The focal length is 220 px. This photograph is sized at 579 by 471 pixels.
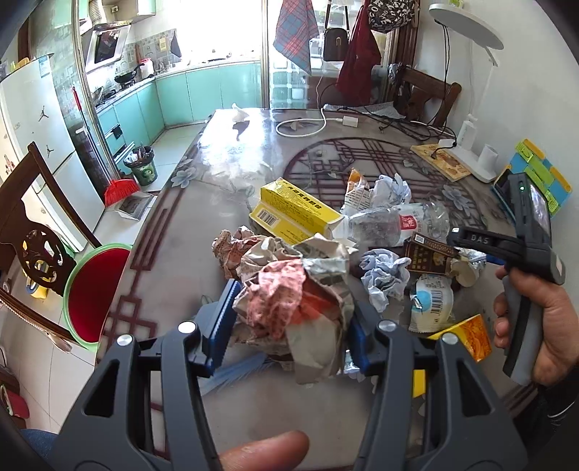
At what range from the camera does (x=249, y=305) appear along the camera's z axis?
0.284ft

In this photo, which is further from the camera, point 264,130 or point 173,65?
point 173,65

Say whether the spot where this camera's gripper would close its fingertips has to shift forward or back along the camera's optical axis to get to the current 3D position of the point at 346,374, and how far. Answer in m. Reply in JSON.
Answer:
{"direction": "forward", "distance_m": 0.056}

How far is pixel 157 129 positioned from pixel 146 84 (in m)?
0.628

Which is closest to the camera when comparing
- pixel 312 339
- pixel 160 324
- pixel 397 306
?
pixel 312 339

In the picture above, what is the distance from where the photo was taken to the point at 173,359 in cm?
5.6

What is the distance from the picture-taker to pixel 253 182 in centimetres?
38.6

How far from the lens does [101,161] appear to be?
3.735ft

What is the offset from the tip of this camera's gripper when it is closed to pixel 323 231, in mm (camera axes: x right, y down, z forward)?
(41, -30, 127)

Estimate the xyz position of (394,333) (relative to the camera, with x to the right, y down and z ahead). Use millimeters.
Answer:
(39, 39, 69)

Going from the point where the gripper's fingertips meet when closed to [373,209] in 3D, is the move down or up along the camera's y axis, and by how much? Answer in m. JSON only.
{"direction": "up", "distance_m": 0.058}

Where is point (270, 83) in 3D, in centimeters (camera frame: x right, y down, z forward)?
(-9.4, -76.6, 101.3)

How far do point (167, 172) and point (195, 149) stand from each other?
154.2 centimetres

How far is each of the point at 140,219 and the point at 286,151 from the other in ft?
4.546

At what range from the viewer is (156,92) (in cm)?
197.8

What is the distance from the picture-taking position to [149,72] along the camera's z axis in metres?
1.876

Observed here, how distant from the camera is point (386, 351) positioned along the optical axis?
6.4 centimetres

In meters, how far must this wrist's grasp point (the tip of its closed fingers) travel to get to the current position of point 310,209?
0.150

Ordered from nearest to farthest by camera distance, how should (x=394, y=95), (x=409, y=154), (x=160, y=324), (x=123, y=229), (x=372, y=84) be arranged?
(x=160, y=324) → (x=409, y=154) → (x=394, y=95) → (x=372, y=84) → (x=123, y=229)

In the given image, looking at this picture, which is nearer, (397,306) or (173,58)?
(397,306)

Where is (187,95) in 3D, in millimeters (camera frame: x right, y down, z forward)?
(-1213, -1579, 2131)

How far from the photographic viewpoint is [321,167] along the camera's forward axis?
1.380ft

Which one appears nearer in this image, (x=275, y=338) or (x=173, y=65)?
(x=275, y=338)

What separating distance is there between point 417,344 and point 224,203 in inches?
13.11

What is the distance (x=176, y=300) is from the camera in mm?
238

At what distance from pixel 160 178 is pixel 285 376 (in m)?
1.931

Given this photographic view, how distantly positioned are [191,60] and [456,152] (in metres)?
3.118
